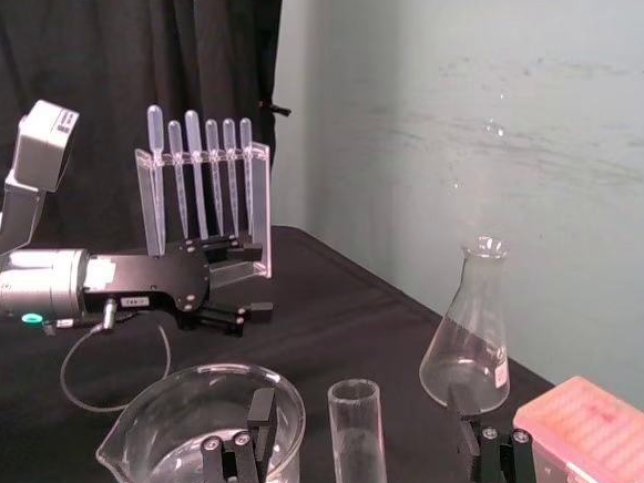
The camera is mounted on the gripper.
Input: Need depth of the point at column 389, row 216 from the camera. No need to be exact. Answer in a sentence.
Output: The point at column 389, row 216 is at a depth of 104 centimeters.
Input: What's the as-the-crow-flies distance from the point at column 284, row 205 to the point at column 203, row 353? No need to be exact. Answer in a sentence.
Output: The point at column 284, row 205 and the point at column 203, row 353 sit about 109 centimeters from each other.
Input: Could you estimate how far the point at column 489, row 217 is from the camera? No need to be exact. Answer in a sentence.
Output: The range from the camera to the point at column 489, row 217 is 79 centimeters.
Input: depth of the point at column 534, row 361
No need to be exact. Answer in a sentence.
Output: The camera sees the point at column 534, row 361 at a depth of 75 centimeters.
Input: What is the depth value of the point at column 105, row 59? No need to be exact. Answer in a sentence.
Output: The estimated depth of the point at column 105, row 59 from the camera is 104 centimeters.
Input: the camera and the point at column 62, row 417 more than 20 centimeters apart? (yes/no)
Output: Yes
